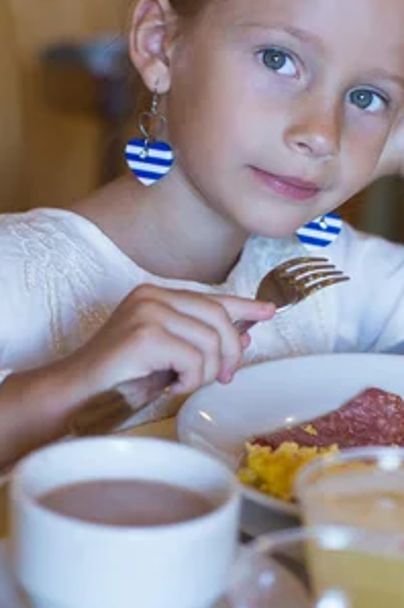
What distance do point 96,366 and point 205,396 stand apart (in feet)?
0.53

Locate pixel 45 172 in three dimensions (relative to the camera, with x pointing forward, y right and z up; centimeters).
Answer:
(337, -34, 29)

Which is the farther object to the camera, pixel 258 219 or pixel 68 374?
pixel 258 219

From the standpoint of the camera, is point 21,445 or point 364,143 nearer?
point 21,445

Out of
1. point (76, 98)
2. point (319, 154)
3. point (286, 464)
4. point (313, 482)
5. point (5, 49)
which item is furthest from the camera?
point (76, 98)

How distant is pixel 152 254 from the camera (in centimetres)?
148

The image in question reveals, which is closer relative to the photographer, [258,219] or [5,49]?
[258,219]

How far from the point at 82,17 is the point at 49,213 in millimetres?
2005

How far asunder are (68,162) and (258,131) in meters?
2.13

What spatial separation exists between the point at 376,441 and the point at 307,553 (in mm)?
367

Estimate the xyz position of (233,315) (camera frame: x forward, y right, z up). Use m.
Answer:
(1.13, 0.02, -0.01)

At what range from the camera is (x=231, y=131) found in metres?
1.34

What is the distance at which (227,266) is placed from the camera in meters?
1.53

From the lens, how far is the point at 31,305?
4.40 ft

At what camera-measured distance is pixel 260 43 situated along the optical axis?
1327mm

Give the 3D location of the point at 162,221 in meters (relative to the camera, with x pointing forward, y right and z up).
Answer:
(1.48, -0.04, 0.08)

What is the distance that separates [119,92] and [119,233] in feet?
5.83

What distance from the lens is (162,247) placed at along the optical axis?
1.48 m

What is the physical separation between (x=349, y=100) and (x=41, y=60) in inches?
78.1

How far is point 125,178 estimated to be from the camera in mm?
1514

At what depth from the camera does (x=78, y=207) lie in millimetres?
1489

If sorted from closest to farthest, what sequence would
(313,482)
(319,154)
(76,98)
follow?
(313,482), (319,154), (76,98)

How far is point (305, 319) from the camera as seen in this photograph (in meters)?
1.53
